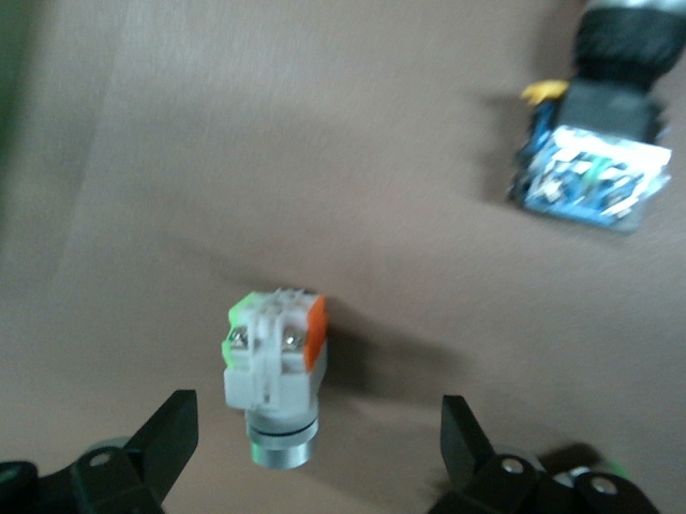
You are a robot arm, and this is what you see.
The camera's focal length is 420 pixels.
Depth-wise, pixel (206, 453) or pixel (620, 101): which comes first?
1. pixel (620, 101) 2. pixel (206, 453)
1. pixel (620, 101)
I want to know how far pixel (101, 301) is from the camera.
1. 0.38 m 2. 0.09 m 3. 0.04 m 4. 0.18 m
4. 0.18 m
Out of pixel (315, 351) and pixel (632, 133), which is closer in?
1. pixel (315, 351) 2. pixel (632, 133)
2. pixel (632, 133)
Is pixel (105, 287) more distant from the camera than 0.07 m?
1. No 2. Yes
2. Yes
So is pixel (605, 56) further from the camera than 0.065 m, would you say?
1. Yes 2. No
1. Yes
